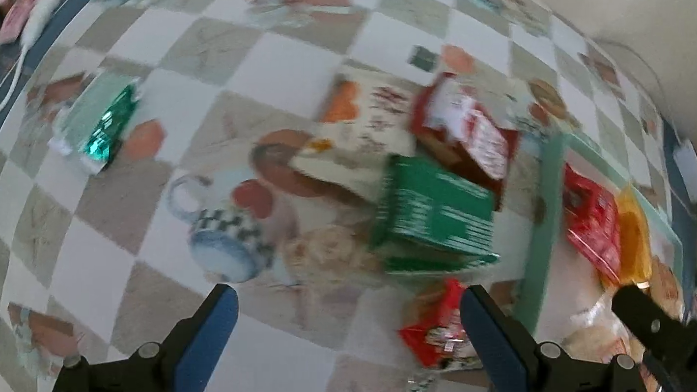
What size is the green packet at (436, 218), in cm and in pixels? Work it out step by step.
Actual span: about 5.8 cm
Opposite edges: (431, 274), (441, 168)
Span in the image = sqrt((441 - 431)^2 + (274 - 168)^2) = 106 px
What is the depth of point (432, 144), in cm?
17.2
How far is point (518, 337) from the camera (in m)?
0.07
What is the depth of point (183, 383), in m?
0.06
